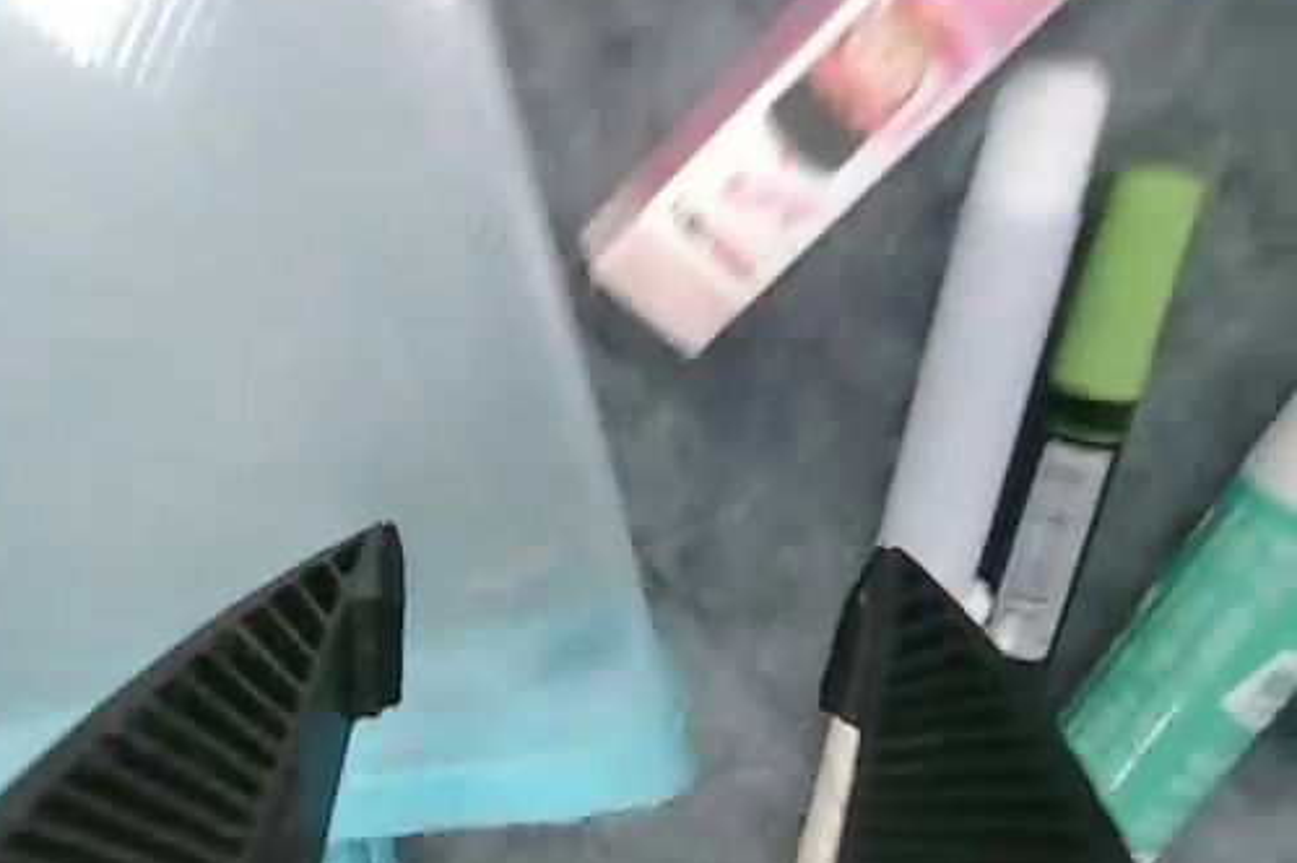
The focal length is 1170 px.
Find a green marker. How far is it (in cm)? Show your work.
Position in the image: (1126, 287)
Edge pixels: (1046, 397), (1130, 425)
Apparent size = sqrt((1130 - 1046)^2 + (425 - 397)^2) = 89 px
Actual size: about 1.0 cm
Depth = focal length * actual size / apparent size = 1170 * 1.0 / 89 = 13.1 cm
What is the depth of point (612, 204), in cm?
13.5
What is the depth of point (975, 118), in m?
0.134
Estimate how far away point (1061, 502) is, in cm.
14.5
